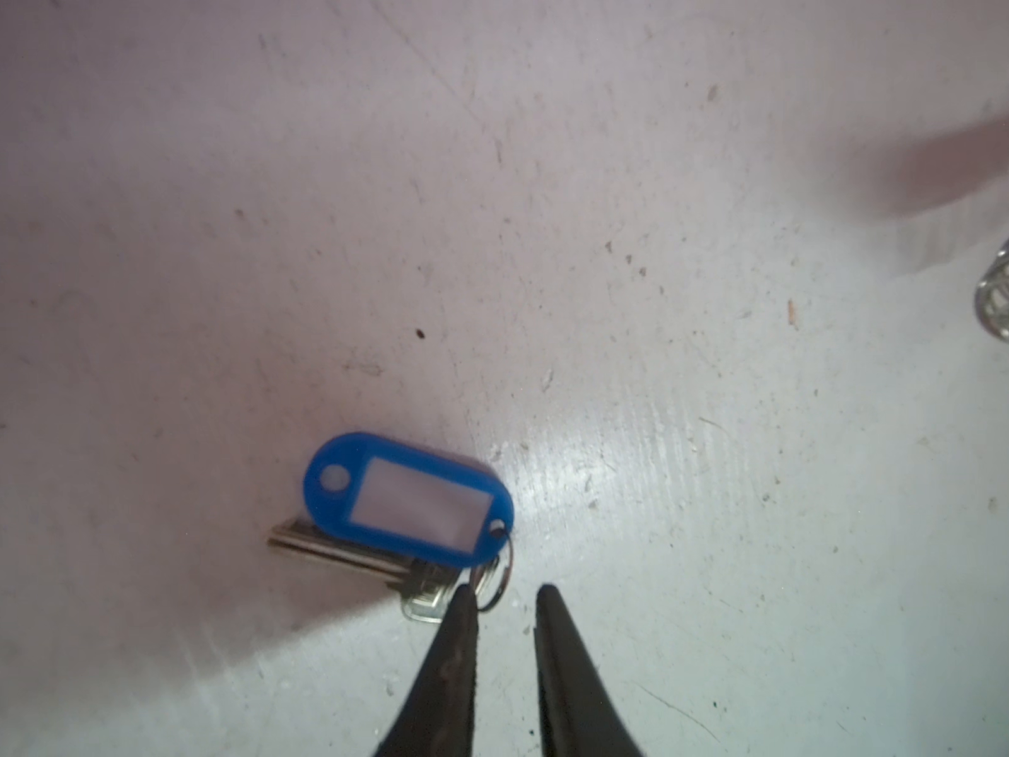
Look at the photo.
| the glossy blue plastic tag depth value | 9.9 centimetres |
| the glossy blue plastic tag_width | 2.4 centimetres |
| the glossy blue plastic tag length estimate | 5.0 centimetres |
